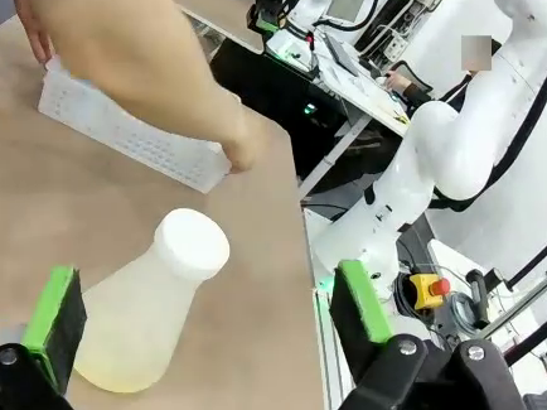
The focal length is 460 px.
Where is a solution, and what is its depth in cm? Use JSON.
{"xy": [111, 370], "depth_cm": 33.8}
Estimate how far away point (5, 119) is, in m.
0.55
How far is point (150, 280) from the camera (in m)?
0.30
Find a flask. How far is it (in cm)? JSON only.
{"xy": [139, 321], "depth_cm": 31.3}
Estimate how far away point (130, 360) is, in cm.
33.0
